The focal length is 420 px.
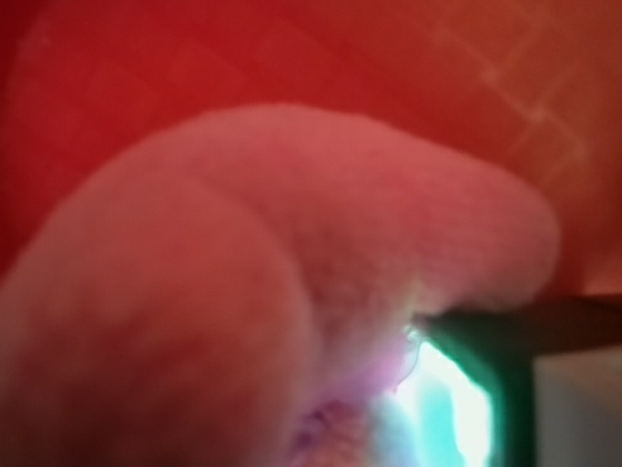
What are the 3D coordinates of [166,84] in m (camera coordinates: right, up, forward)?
(-0.019, 0.020, 0.054)

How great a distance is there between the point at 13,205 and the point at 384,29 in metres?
0.058

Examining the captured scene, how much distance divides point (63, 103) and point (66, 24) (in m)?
0.010

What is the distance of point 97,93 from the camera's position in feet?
0.176

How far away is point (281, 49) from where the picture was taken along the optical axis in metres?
0.052

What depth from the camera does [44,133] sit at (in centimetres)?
5.5

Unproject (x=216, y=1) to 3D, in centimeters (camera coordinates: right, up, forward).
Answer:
(-1.2, 2.9, 5.0)

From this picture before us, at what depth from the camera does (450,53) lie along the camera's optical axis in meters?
0.053

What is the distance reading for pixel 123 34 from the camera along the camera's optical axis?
51 mm

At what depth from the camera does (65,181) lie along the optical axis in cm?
5.8

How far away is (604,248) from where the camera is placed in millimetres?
63

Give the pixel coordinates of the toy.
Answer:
(229, 329)

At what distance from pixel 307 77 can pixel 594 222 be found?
4.7cm

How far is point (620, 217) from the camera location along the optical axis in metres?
0.061
